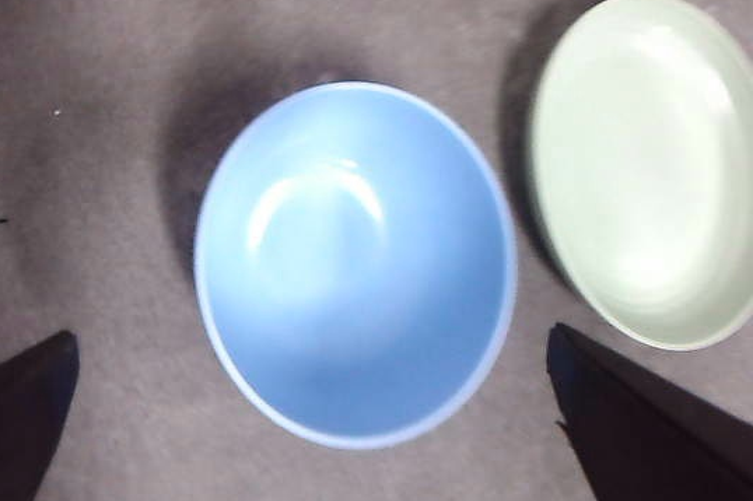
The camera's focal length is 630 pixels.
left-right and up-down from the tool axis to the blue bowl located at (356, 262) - right by 0.7 inches, down by 2.4 inches
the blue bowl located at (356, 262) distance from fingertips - 6.7 inches
